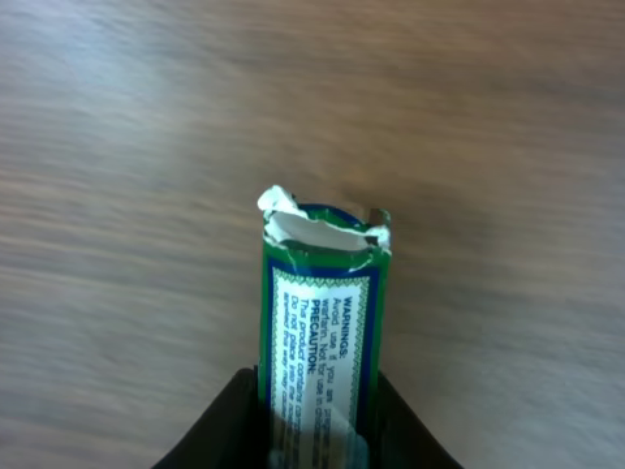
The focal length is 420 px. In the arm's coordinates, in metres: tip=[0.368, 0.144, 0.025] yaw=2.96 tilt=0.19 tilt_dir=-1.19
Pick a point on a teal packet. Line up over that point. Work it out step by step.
Teal packet: pixel (324, 248)
Going straight down, the gripper lands at: (310, 388)
Error right in the image ≈ 0.005 m
Error up in the image ≈ 0.039 m
Image right, in the arm's axes = (cos(yaw), sin(yaw)) = (cos(2.96), sin(2.96)) = (-0.984, 0.181)
Image up, in the arm's axes = (-sin(yaw), cos(yaw)) = (-0.181, -0.984)
Move = error right × image right + error up × image up = 0.005 × (-0.984, 0.181) + 0.039 × (-0.181, -0.984) = (-0.012, -0.037) m
New position = tip + move = (0.368, 0.144) + (-0.012, -0.037) = (0.356, 0.107) m
Distance to move = √((-0.012)² + (-0.037)²) = 0.039 m
Lined up before moving (within 0.02 m)? 0.039 ≥ 0.02, so no
